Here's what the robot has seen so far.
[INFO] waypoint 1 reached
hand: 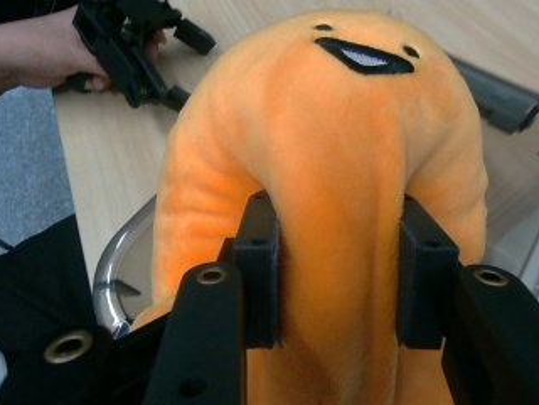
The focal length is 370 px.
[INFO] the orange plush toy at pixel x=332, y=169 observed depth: 8 cm
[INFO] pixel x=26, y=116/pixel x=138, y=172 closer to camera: pixel x=138, y=172
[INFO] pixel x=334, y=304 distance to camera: 8 cm
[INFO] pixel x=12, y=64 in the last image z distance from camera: 33 cm
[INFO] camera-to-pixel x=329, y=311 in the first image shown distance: 8 cm
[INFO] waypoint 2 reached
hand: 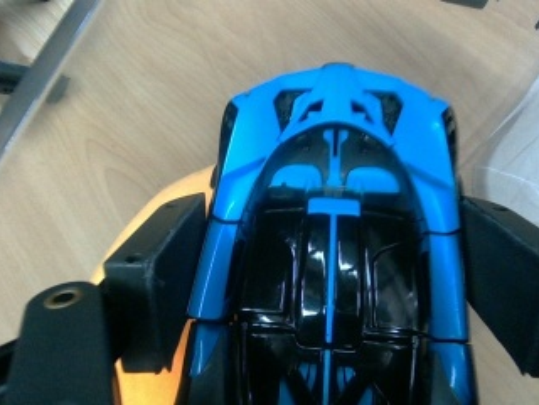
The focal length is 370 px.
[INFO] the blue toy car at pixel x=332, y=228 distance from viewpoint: 8 cm
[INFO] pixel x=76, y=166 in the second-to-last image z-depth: 35 cm
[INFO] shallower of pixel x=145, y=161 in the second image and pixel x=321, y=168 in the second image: pixel x=321, y=168 in the second image
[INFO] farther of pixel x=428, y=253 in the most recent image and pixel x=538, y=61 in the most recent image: pixel x=538, y=61 in the most recent image
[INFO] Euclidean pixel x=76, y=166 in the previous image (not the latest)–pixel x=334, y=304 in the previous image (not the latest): 33 cm
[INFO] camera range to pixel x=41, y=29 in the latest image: 30 cm
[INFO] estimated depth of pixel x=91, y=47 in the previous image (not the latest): 32 cm
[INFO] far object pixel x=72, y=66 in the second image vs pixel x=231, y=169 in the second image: pixel x=72, y=66 in the second image
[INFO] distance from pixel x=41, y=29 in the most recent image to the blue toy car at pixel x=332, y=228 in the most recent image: 32 cm
